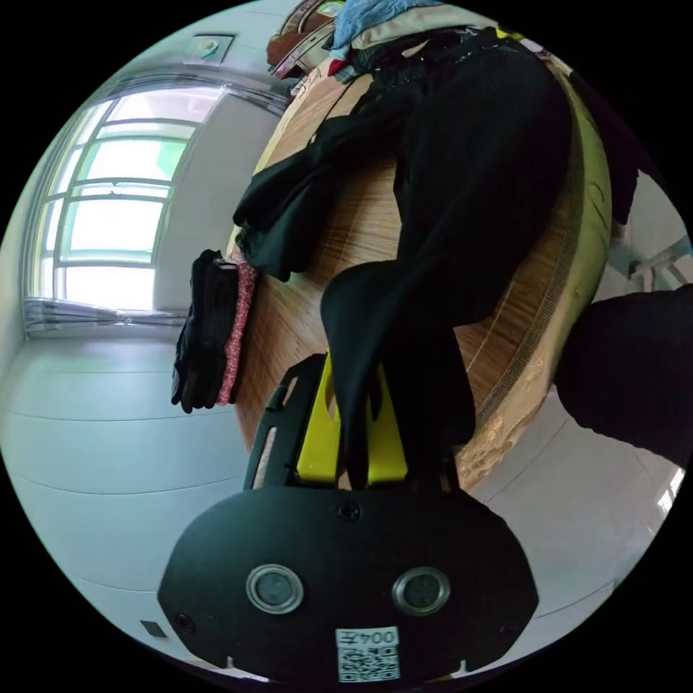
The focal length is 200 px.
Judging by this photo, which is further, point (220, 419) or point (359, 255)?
point (220, 419)

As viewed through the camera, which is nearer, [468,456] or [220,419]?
[468,456]

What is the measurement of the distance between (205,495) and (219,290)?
1660mm

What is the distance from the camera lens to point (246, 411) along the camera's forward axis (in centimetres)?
102.1

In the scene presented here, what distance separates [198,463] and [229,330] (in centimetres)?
146.7

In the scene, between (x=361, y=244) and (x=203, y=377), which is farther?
(x=203, y=377)

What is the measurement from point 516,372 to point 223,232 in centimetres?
373.5

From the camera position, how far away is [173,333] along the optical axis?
268.6 cm

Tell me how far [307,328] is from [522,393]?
571 mm

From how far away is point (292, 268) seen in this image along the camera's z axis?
0.583m

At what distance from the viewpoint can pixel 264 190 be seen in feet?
1.690

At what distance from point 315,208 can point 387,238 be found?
0.268 meters

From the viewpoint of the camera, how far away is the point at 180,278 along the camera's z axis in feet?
8.198

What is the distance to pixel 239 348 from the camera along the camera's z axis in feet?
3.398

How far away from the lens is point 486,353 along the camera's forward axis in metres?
0.271

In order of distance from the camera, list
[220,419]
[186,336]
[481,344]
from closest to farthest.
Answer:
[481,344] < [186,336] < [220,419]

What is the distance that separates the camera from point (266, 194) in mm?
530

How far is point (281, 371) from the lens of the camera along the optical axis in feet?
2.445

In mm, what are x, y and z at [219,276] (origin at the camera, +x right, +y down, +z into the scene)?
(-603, -358, 799)

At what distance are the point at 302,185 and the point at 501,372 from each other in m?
0.665

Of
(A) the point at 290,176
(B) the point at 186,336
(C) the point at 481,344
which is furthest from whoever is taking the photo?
(B) the point at 186,336

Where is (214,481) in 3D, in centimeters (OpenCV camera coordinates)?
(-119.3, 114.0, 135.7)

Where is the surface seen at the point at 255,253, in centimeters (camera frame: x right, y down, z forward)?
(-34.8, -37.6, 66.3)
